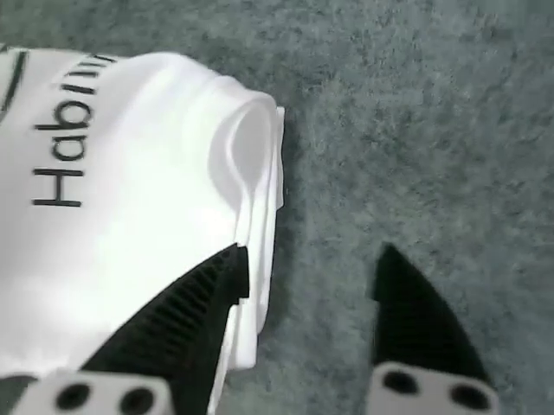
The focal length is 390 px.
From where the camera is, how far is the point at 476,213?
0.180 metres

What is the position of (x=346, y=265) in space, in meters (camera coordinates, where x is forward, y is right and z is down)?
(0.186, 0.035, 0.031)

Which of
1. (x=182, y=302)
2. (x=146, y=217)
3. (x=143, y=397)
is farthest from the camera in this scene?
(x=146, y=217)

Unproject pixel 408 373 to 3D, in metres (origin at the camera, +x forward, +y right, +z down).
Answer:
(0.077, 0.027, 0.034)

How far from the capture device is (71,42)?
0.166m

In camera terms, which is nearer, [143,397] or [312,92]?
[143,397]

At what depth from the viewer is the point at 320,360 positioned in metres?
0.199

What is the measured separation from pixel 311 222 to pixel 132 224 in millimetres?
78

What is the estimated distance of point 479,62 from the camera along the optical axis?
16.5 centimetres

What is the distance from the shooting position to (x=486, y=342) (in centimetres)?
19.4

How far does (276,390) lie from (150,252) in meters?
0.101

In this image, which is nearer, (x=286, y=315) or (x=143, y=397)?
(x=143, y=397)

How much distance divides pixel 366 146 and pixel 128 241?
110mm

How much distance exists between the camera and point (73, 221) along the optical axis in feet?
0.535

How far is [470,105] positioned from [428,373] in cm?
13.0

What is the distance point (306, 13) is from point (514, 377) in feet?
0.661

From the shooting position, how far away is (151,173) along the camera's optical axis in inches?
6.31

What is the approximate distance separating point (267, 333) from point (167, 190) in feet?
0.288

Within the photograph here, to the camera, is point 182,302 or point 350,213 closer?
point 182,302

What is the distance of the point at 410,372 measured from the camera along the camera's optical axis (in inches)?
3.06

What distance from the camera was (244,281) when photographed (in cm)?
12.6

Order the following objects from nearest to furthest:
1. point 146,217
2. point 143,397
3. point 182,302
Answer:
point 143,397
point 182,302
point 146,217

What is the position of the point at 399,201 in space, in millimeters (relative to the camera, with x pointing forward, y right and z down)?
(179, 58, 0)
